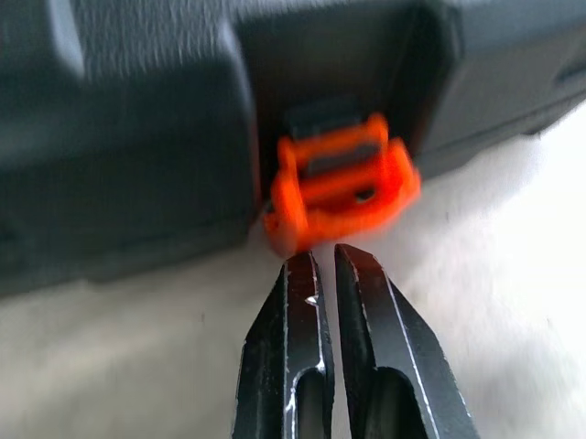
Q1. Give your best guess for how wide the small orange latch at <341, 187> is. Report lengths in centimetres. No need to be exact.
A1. 3 centimetres

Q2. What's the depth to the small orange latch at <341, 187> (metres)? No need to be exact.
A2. 0.08 metres

